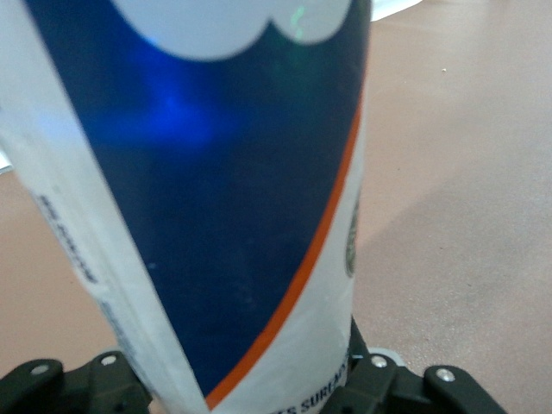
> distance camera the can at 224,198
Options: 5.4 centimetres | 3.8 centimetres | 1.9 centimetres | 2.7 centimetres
5.4 centimetres
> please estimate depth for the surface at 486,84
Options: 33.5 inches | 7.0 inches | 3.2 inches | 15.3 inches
15.3 inches
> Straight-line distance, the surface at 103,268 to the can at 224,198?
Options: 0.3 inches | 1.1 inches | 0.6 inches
1.1 inches
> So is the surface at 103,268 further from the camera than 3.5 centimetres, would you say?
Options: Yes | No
Yes
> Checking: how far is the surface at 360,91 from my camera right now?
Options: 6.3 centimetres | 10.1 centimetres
6.3 centimetres
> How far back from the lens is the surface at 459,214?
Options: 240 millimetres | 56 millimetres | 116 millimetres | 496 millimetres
240 millimetres
